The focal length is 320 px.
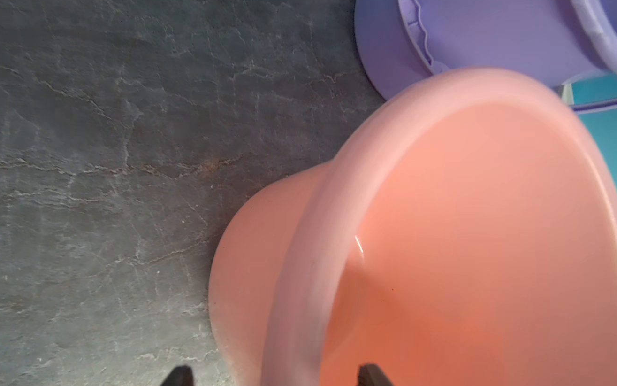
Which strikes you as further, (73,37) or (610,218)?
(73,37)

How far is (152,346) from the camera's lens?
0.22m

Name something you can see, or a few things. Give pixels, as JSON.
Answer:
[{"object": "pink bucket", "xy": [497, 243]}]

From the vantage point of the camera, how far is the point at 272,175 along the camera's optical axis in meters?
0.28

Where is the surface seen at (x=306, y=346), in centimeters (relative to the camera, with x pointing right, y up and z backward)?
(-0.1, -3.5, -7.7)

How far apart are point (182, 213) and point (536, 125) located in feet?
0.70

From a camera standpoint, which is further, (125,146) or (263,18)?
(263,18)

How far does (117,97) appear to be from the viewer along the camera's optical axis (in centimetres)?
21.5

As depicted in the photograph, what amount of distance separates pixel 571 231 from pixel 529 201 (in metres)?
0.02

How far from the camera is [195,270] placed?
0.780 ft

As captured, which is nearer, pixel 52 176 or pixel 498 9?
pixel 52 176

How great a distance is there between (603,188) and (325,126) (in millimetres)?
202

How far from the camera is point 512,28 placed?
22.7 cm

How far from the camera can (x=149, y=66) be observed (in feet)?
0.75

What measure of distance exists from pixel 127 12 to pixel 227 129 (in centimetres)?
10.7

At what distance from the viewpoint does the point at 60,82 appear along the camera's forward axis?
0.20 metres

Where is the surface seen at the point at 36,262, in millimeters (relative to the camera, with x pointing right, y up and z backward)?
(-177, -42, -182)

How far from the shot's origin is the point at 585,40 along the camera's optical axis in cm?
21.5
